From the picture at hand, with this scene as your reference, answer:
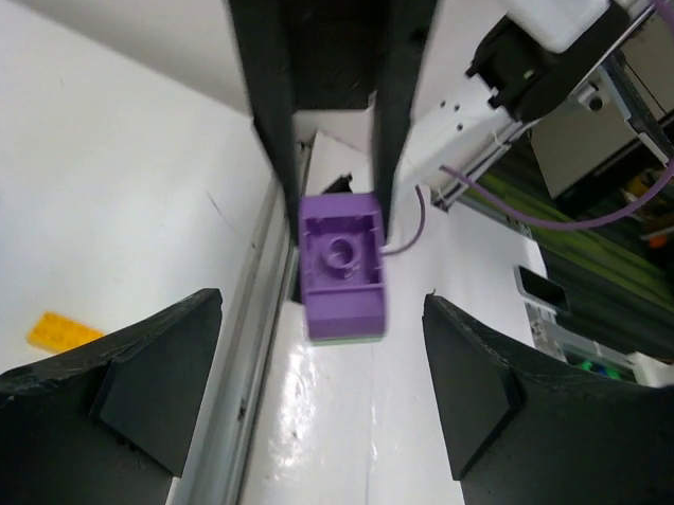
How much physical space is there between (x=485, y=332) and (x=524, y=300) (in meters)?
0.832

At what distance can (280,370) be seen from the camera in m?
0.513

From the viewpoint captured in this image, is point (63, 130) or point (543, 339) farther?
point (543, 339)

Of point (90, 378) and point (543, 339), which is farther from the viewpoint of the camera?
point (543, 339)

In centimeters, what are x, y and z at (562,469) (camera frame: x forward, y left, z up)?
(6.0, -3.3, -3.2)

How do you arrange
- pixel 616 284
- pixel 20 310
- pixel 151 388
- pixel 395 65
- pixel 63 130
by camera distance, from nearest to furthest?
pixel 151 388 → pixel 395 65 → pixel 20 310 → pixel 63 130 → pixel 616 284

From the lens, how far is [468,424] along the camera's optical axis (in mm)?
96

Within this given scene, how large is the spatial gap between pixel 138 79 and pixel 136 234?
1.013 ft

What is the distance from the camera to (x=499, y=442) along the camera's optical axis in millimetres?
79

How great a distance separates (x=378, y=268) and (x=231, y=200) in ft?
1.661

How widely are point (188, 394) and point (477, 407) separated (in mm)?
80

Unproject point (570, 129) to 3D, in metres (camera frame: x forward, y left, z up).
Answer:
(3.369, -1.901, 1.001)

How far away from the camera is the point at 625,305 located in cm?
294.4

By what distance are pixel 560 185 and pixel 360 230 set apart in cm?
363.8

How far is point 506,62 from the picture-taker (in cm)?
42.6

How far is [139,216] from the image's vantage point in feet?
1.776

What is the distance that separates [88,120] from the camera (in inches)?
23.08

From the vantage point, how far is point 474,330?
4.12 inches

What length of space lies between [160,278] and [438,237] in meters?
0.531

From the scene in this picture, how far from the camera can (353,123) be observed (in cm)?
80.2

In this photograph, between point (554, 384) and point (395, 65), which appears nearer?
point (554, 384)

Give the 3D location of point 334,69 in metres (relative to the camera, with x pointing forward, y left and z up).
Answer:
(0.192, 0.001, 0.084)

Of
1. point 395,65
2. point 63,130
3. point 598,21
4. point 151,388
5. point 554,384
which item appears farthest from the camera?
point 63,130
